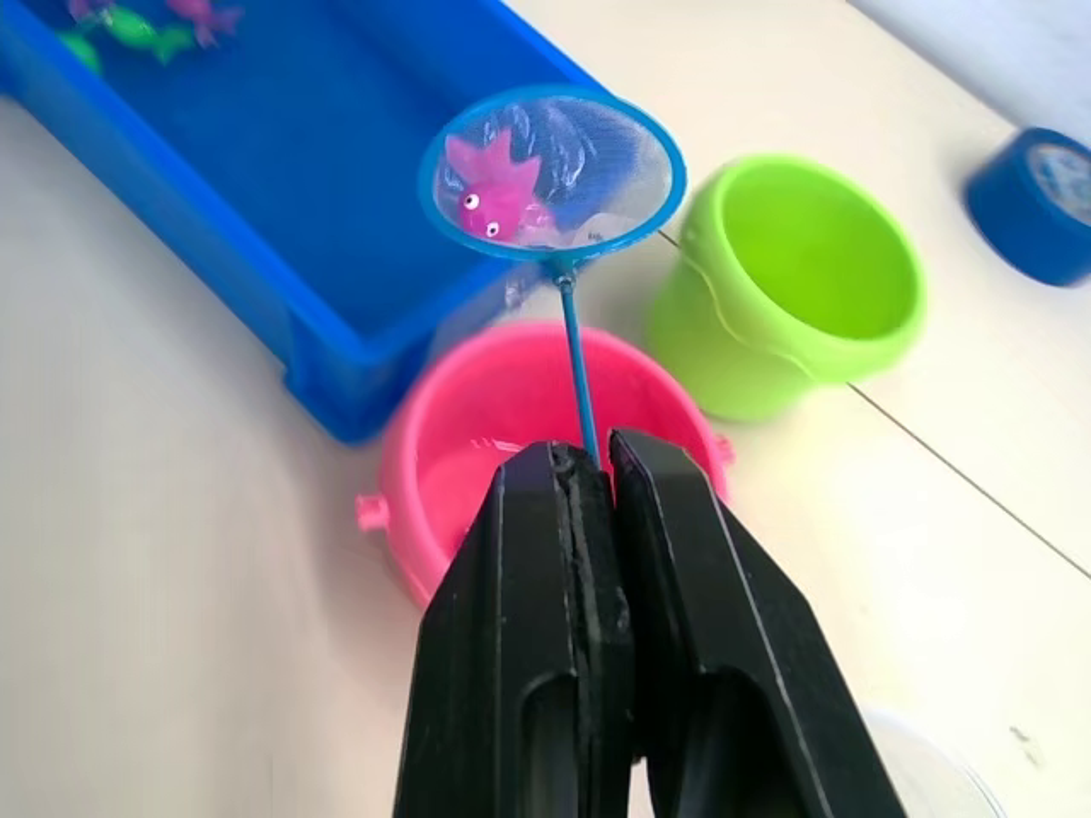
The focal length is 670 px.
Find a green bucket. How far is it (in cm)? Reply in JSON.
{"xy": [762, 297], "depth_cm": 27.6}
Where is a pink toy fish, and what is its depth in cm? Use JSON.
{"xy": [498, 205], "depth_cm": 18.9}
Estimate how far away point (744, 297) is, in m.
0.276
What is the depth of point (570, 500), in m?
0.073
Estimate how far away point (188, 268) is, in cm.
31.1
